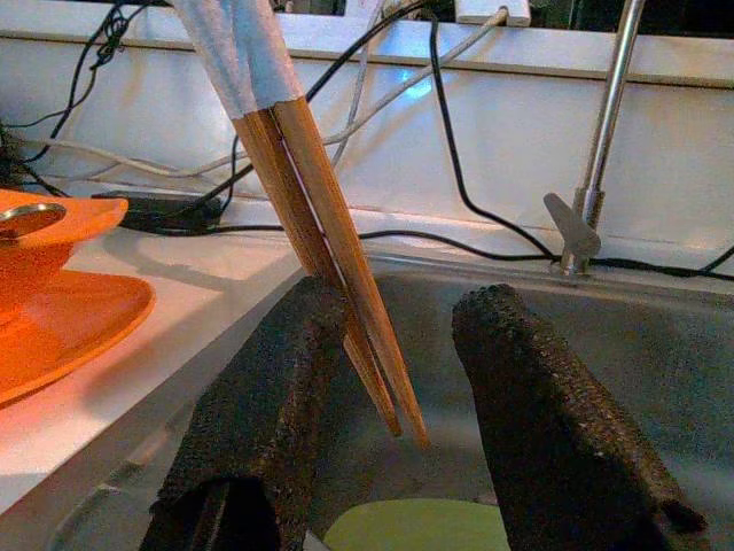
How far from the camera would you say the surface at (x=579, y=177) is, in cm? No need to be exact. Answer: Approximately 49 cm.
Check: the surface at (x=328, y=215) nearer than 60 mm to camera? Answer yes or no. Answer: No
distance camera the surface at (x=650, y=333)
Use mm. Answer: It's roughly 433 mm from the lens.
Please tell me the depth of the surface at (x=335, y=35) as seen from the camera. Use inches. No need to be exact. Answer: Approximately 19 in.
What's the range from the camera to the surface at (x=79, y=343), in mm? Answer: 222 mm.
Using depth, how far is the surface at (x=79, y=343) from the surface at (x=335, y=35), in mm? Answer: About 395 mm.
